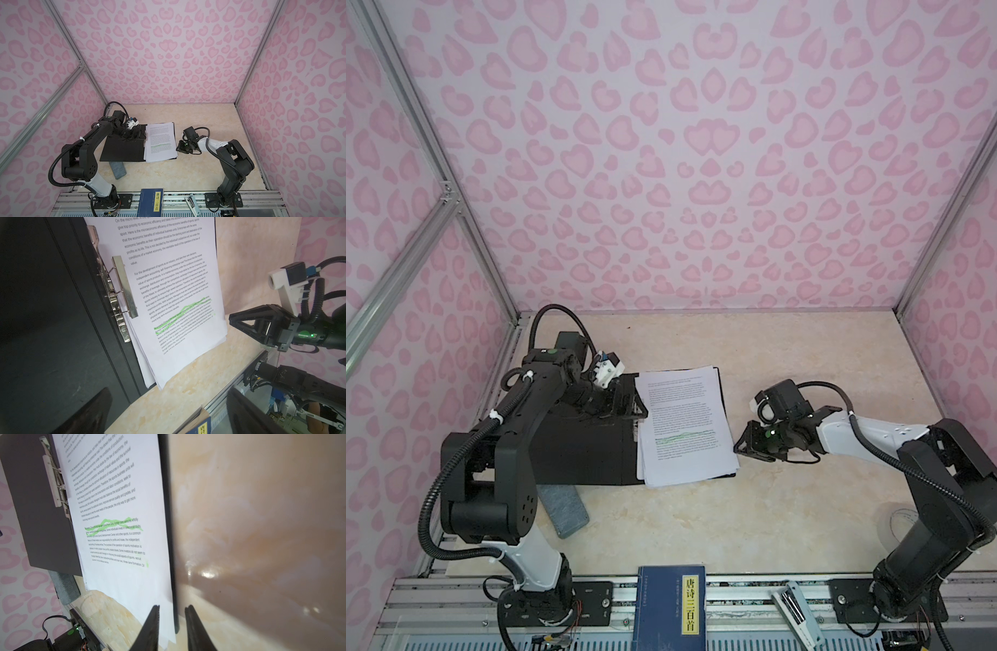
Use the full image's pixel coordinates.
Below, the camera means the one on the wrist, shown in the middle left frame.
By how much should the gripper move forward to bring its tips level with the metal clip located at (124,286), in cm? 9.2 cm.
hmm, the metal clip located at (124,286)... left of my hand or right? Left.
